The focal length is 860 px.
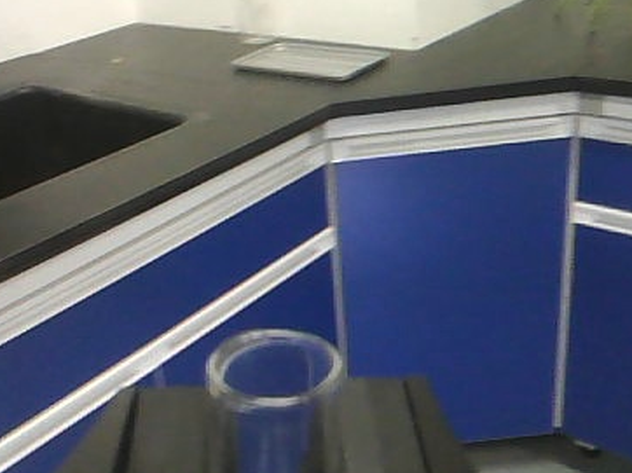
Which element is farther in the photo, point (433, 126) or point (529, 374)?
point (529, 374)

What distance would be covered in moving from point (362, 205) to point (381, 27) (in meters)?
0.345

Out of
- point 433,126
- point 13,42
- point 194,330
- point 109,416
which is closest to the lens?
point 109,416

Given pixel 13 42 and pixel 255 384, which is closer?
pixel 255 384

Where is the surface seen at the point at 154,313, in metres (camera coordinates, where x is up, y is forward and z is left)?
(-0.099, 1.083, 0.205)

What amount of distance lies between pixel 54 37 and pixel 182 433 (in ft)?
5.700

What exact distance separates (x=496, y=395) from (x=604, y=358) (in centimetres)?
19.3

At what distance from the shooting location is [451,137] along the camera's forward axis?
51.94 inches

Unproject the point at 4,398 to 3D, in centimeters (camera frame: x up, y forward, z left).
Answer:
(-17.9, 92.7, 34.1)

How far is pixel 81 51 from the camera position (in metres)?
1.648

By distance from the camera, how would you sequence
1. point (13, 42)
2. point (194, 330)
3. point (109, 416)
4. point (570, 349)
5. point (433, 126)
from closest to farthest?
point (109, 416)
point (194, 330)
point (433, 126)
point (570, 349)
point (13, 42)

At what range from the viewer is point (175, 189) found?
103.8 centimetres

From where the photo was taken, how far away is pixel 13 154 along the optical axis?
4.767 feet

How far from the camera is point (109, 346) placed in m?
1.033

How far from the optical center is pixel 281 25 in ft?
5.328

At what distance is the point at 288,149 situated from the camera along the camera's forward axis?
1.233 meters

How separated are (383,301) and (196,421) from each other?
1332 mm

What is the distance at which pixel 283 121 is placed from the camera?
1.193 meters

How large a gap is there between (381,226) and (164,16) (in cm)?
75.8

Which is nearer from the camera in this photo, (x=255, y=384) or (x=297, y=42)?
(x=255, y=384)

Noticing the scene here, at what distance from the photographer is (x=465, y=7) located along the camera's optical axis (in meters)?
1.566

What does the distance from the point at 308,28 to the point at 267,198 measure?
498 mm

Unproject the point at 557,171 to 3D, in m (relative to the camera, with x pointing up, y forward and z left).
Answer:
(0.101, 1.371, -0.378)
